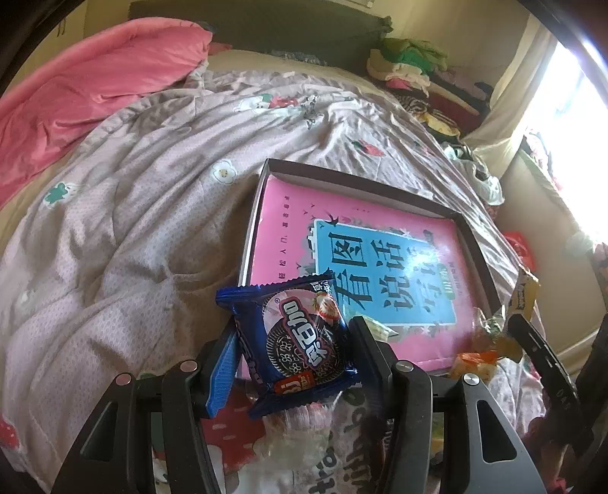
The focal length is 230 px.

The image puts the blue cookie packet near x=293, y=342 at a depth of 10.0 centimeters.
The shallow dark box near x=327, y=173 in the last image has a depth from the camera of 26.5 centimeters.
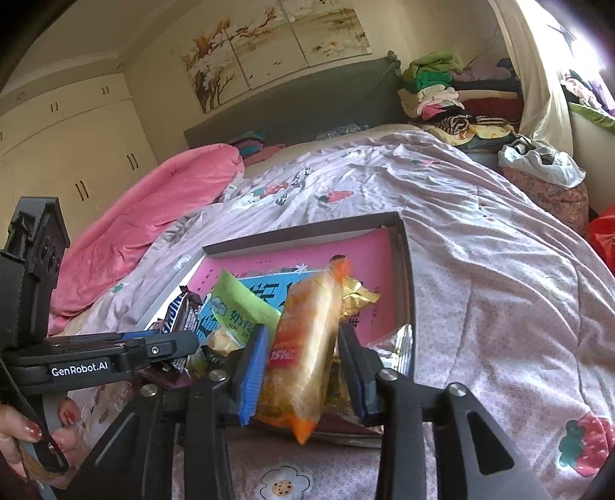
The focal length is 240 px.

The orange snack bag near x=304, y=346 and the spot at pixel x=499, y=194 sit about 35.2 centimeters from each other.
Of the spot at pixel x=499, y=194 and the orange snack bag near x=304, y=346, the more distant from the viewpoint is the spot at pixel x=499, y=194.
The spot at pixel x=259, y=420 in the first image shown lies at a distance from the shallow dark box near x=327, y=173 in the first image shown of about 25.6 centimeters.
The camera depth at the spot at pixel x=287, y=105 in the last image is 169.8 centimeters.
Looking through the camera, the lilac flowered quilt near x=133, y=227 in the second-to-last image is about 17.5 centimeters away.
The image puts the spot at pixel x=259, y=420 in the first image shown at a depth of 12.2 centimeters.
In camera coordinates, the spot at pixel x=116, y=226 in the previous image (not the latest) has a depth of 17.2 centimeters.
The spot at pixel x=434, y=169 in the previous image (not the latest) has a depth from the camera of 45.1 centimeters.
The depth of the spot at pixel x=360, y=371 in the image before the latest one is 9.1 centimeters.
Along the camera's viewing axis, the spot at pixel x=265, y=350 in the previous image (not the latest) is 9.7 centimeters out.
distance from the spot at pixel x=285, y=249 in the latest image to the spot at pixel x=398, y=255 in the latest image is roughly 15.3 centimeters
